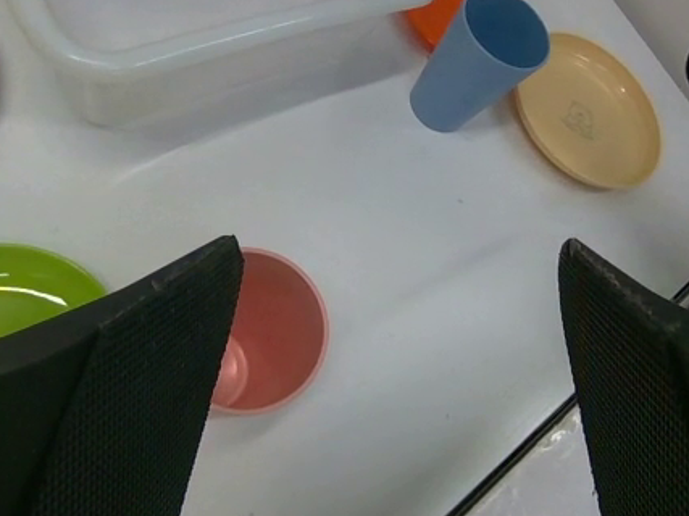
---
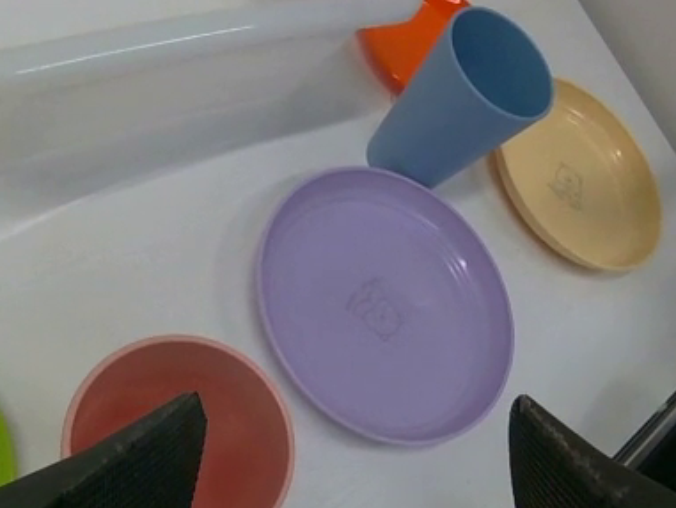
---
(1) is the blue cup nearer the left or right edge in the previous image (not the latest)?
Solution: Right
